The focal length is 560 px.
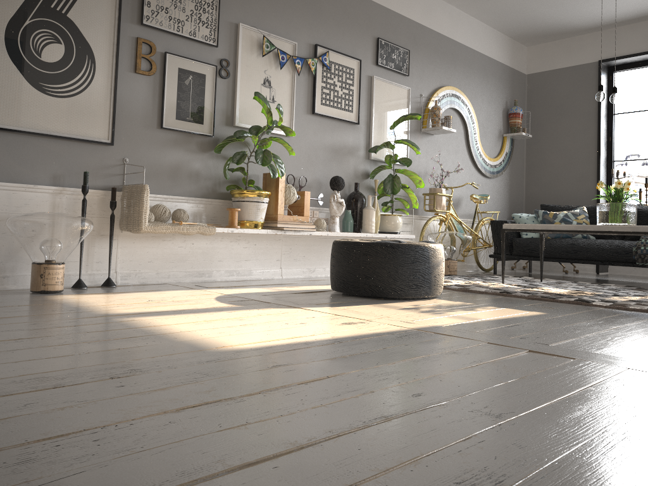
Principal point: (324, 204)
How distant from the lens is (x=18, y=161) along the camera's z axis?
3195mm

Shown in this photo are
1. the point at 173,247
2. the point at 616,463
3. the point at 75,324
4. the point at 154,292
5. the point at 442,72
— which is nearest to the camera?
the point at 616,463

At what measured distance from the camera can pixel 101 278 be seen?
3.51 meters

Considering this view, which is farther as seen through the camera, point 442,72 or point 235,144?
point 442,72

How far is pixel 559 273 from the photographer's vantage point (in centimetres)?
659

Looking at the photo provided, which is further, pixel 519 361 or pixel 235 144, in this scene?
pixel 235 144

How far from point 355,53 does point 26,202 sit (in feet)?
10.3

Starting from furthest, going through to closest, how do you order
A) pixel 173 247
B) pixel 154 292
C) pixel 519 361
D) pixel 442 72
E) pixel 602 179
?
pixel 602 179
pixel 442 72
pixel 173 247
pixel 154 292
pixel 519 361

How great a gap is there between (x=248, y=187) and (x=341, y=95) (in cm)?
133

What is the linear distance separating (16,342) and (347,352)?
105cm

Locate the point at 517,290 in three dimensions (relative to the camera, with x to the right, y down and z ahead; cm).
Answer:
(140, 62, 405)

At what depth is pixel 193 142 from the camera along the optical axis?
3.99 meters

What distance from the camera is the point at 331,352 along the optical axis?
1801 millimetres

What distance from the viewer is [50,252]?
2966mm

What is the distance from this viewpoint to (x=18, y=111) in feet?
10.4

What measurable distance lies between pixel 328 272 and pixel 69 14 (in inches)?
110

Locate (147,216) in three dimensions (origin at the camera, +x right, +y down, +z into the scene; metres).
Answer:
(-1.08, 0.07, 3.41)

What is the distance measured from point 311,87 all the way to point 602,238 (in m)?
3.36

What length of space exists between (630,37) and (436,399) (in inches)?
268

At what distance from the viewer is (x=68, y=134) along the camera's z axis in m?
3.37

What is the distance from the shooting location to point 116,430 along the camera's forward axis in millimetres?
1043

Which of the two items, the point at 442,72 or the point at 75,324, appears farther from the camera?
the point at 442,72

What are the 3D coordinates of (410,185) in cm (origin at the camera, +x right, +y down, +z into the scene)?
(89, -20, 576)
